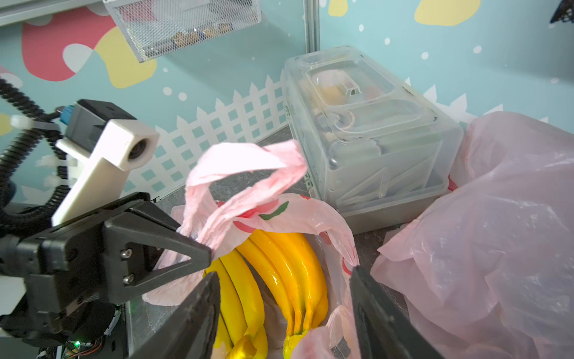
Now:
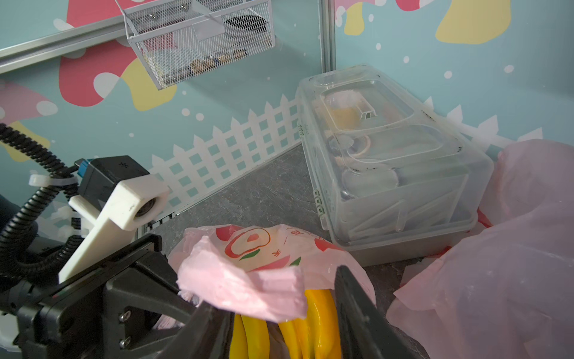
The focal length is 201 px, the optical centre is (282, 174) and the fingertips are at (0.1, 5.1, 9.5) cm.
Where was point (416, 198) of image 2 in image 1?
[397, 166]
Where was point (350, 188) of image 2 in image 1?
[338, 157]
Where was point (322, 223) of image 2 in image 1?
[311, 195]
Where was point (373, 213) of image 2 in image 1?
[359, 181]
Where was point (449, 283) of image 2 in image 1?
[425, 234]
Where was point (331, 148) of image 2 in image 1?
[320, 123]
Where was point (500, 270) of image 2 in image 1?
[467, 218]
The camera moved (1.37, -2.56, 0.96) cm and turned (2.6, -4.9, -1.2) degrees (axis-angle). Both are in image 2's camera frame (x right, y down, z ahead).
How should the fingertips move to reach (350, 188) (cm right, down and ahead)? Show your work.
In image 1: (338, 157)
Lens distortion: small, but non-square pixels can throw off triangulation
Depth by eye ~ 26.8 cm
Right of the camera ~ 9.0 cm
Down from the camera ~ 1.7 cm
From the fingertips = (right, down, depth) - fingertips = (9.0, 1.7, 26.8) - (0.1, 5.1, 9.5) = (8.9, -3.4, 17.3) cm
Between the fingers? no
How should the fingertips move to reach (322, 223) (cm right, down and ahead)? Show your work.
In image 1: (311, 195)
Lens distortion: small, but non-square pixels can throw off triangulation
Depth by eye ~ 35.2 cm
Right of the camera ~ 7.1 cm
Down from the camera ~ 8.0 cm
From the fingertips = (right, down, depth) - fingertips = (7.1, 8.0, 35.2) - (0.1, 5.1, 9.5) = (7.0, 2.9, 25.7) cm
Between the fingers? no
